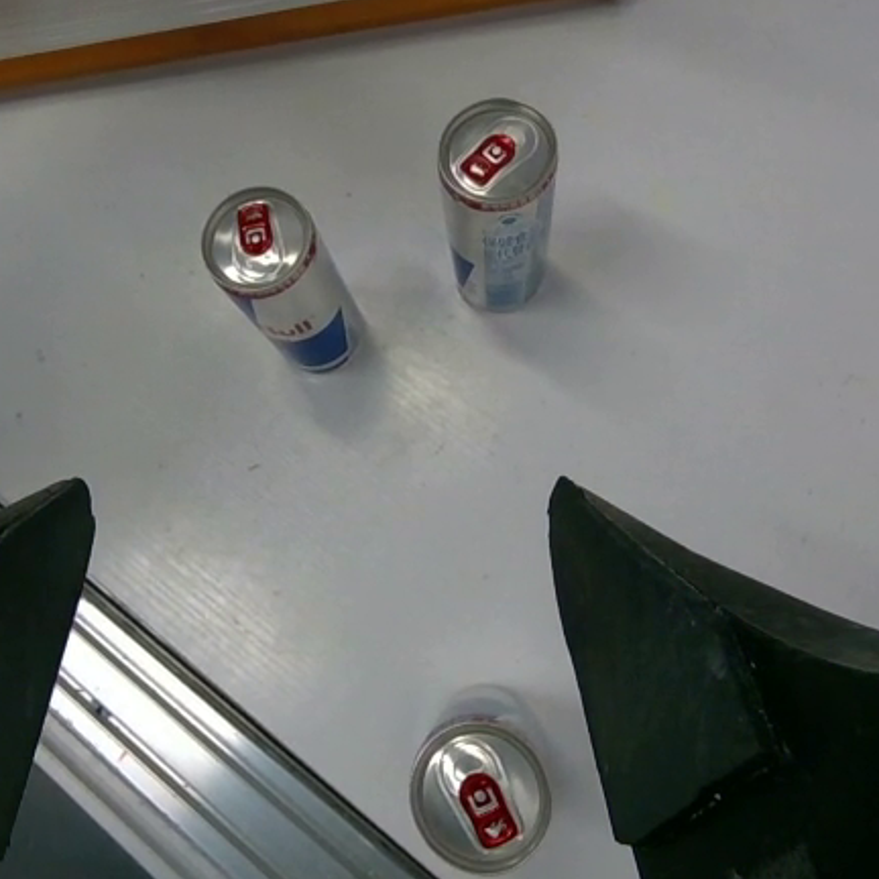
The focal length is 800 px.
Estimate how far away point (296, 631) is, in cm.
44.3
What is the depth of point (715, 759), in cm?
8.1
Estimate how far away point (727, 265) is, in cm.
44.7
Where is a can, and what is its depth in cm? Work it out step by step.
Position in the image: (497, 147)
Edges: (444, 205), (552, 205)
Size in the image = 552 - 444 = 108 px
True size ~ 4.9 cm
Distance from the camera = focal length * true size / size in the image = 800 * 4.9 / 108 = 36.3 cm
